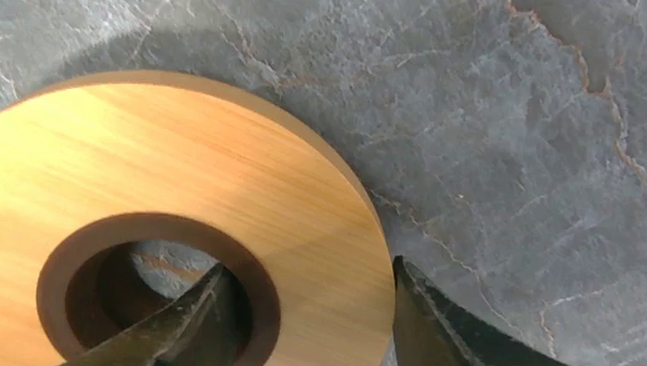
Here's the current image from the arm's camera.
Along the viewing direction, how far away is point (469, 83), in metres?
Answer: Measured from the camera, point (469, 83) is 0.14 metres away.
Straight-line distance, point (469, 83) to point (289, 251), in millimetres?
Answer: The vector from point (469, 83) to point (289, 251) has a length of 62 millimetres.
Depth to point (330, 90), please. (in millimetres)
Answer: From where the picture was taken, point (330, 90) is about 139 millimetres away.
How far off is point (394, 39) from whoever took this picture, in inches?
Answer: The estimated depth of point (394, 39) from the camera is 5 inches.
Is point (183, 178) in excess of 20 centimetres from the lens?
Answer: No.
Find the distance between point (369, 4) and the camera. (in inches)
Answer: The camera is separated from point (369, 4) by 5 inches.
